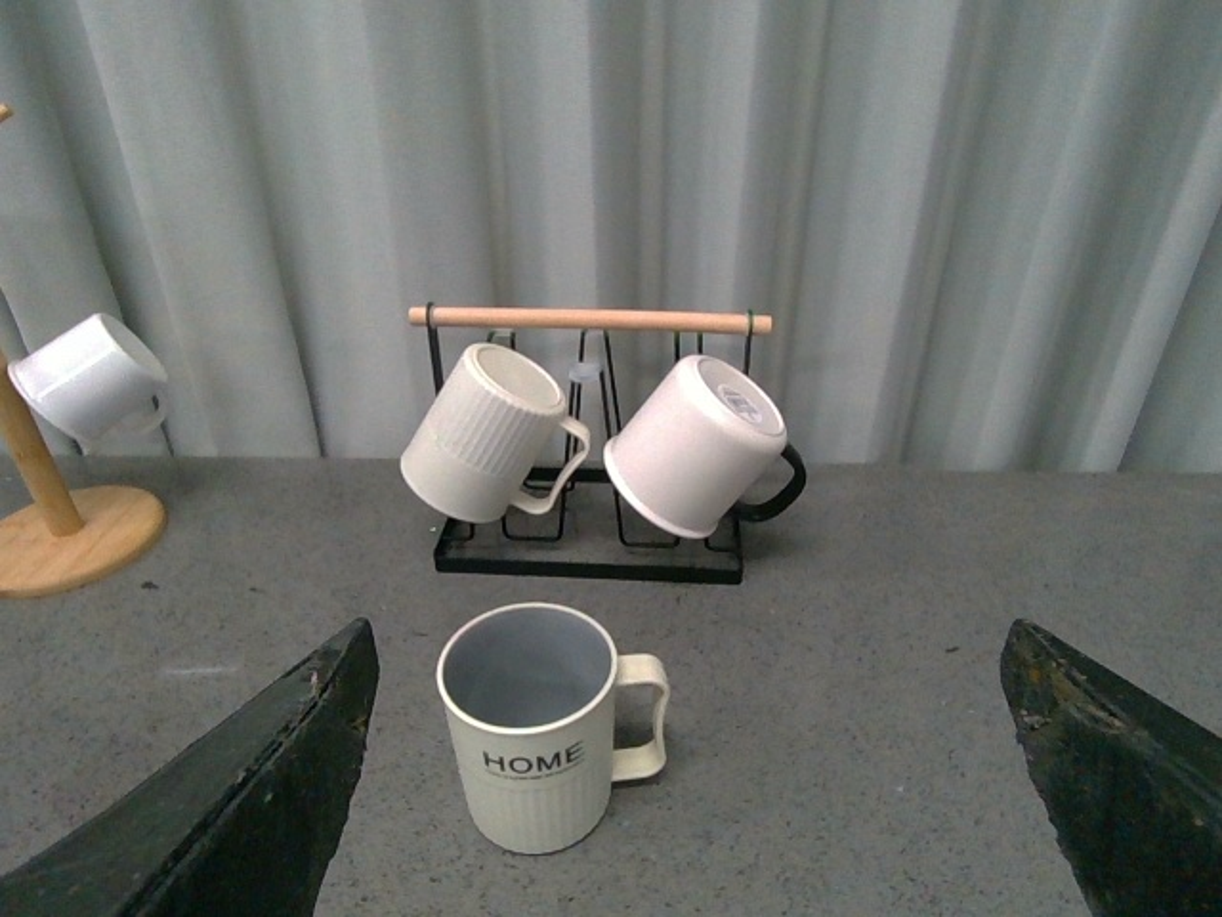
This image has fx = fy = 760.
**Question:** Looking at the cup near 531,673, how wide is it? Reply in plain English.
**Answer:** To fit around the cup near 531,673, the fingers should spread 10.4 cm.

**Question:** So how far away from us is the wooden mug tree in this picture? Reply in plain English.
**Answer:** Measured from the camera, the wooden mug tree is 57.5 cm away.

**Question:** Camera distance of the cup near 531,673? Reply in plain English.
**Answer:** The camera sees the cup near 531,673 at a depth of 40.9 cm.

